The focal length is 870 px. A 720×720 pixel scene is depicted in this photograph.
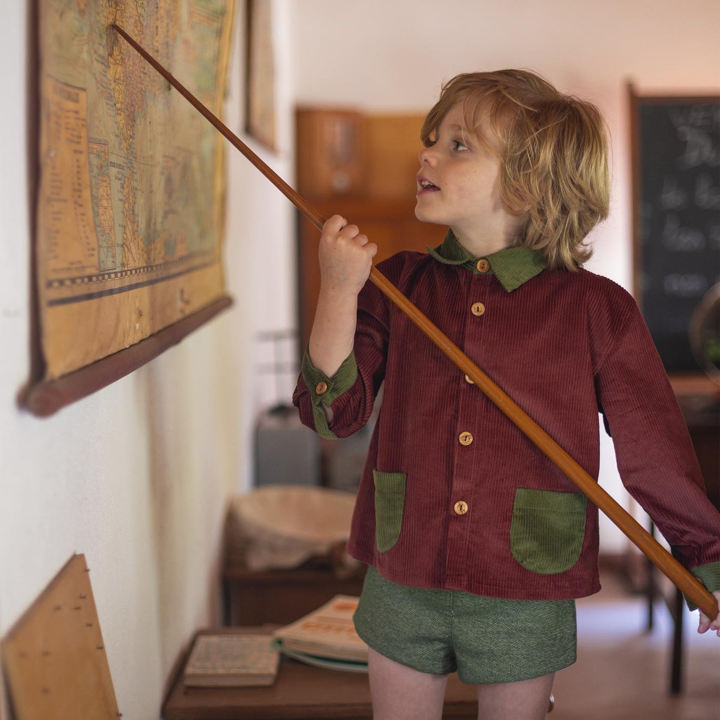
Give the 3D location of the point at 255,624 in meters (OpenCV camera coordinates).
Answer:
(-0.25, 0.64, 2.12)

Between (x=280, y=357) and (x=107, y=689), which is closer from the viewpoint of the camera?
(x=107, y=689)

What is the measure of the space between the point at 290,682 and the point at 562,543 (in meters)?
0.66

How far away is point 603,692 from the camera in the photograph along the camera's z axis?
2.62 meters

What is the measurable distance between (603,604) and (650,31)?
242 centimetres

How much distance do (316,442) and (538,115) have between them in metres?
1.98

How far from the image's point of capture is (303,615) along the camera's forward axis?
6.97ft

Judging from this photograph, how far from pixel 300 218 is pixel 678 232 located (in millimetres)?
1701

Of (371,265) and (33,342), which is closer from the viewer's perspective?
(33,342)

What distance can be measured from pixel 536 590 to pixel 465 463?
17 cm

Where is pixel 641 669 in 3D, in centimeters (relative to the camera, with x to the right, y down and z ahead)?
(90, 100, 281)

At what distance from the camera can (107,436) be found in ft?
3.55

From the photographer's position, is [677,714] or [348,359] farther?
[677,714]

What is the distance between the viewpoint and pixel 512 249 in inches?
44.0

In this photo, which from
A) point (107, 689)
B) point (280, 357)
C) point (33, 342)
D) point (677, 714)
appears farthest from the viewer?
point (280, 357)

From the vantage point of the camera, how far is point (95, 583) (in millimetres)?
1027

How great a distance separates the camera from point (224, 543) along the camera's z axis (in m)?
2.18

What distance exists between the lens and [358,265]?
1016 mm

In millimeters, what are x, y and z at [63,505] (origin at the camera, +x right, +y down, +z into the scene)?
(-306, 150, 900)

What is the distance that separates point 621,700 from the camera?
258cm

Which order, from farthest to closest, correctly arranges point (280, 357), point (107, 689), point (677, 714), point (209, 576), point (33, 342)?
point (280, 357) > point (677, 714) > point (209, 576) > point (107, 689) > point (33, 342)

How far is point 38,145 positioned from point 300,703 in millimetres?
1006

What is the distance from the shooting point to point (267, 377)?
3.58m
